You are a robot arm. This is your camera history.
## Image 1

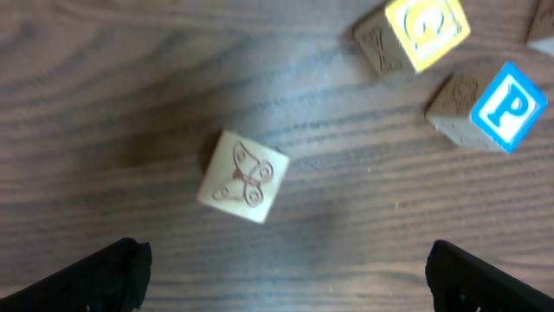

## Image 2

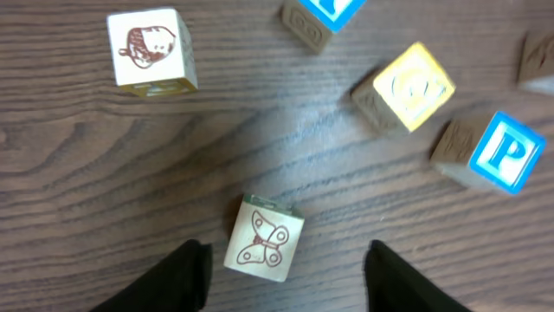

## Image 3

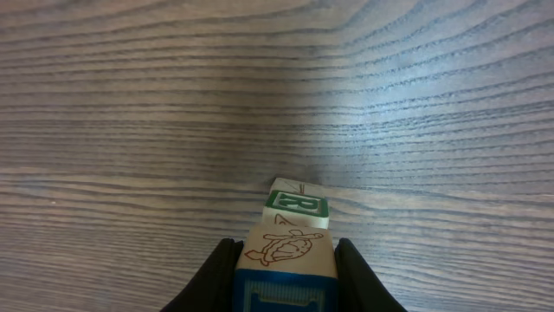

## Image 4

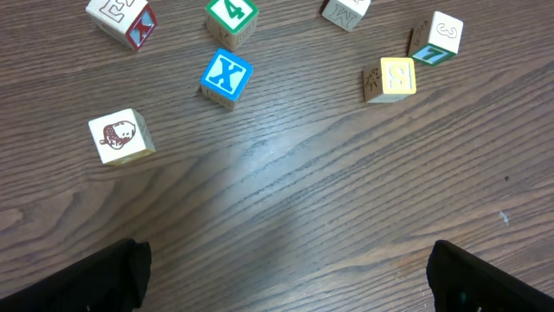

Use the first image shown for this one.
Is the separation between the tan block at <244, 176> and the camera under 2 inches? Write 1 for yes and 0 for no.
0

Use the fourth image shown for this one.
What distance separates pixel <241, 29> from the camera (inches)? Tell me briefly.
The distance between the lens and pixel <241, 29> is 8.4 inches.

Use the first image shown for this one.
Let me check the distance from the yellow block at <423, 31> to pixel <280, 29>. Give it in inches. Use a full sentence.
From the yellow block at <423, 31> to pixel <280, 29> it is 2.5 inches.

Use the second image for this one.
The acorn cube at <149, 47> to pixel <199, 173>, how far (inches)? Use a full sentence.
The actual distance between the acorn cube at <149, 47> and pixel <199, 173> is close to 2.6 inches.

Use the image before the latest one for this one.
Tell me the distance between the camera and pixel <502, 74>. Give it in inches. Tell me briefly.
Pixel <502, 74> sits 6.3 inches from the camera.

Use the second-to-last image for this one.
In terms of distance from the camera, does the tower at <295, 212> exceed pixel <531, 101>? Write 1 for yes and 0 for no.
0

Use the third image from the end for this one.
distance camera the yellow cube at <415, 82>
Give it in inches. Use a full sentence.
Judging by eye, the yellow cube at <415, 82> is 5.1 inches from the camera.

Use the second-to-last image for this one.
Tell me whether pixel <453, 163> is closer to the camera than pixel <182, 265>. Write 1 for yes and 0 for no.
1

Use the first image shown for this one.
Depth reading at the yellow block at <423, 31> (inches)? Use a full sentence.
The yellow block at <423, 31> appears at a camera distance of 4.5 inches.

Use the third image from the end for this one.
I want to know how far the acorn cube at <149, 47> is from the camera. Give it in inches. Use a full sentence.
The range from the camera to the acorn cube at <149, 47> is 4.7 inches.

